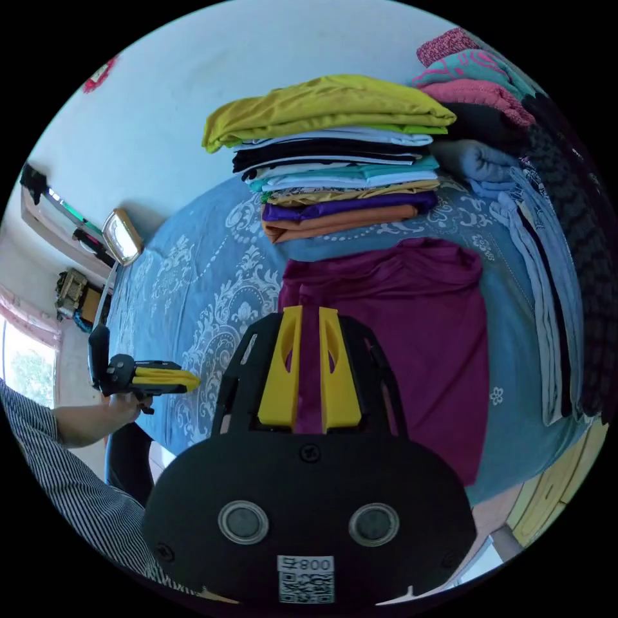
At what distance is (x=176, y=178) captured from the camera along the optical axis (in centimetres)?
84.3

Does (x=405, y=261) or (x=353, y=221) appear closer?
(x=405, y=261)

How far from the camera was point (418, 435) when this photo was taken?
0.256 m

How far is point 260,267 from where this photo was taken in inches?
20.80

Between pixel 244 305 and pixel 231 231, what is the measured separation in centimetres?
38.6

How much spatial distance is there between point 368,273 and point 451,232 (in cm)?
27.4

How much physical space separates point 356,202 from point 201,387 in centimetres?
67.4

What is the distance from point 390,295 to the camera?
36.2 cm

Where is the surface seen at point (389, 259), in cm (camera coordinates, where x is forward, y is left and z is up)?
(38.1, -17.8, 12.7)

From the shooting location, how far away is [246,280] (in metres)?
0.531

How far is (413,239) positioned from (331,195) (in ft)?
0.756

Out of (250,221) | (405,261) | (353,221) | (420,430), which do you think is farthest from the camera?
(250,221)

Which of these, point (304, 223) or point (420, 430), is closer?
point (420, 430)

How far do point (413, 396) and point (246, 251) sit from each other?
62.9cm

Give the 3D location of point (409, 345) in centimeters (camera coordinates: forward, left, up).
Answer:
(32.0, -19.1, -6.0)

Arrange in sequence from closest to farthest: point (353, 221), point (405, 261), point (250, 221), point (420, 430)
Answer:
point (420, 430) < point (405, 261) < point (353, 221) < point (250, 221)

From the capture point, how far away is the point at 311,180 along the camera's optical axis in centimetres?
37.1

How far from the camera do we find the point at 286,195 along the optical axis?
0.395 metres

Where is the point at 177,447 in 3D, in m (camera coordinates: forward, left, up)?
(0.411, 0.456, -0.450)

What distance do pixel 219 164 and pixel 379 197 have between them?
109.9 cm

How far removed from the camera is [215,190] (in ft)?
2.968

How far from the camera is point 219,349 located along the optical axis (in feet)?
1.585

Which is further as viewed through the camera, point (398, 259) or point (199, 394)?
point (199, 394)
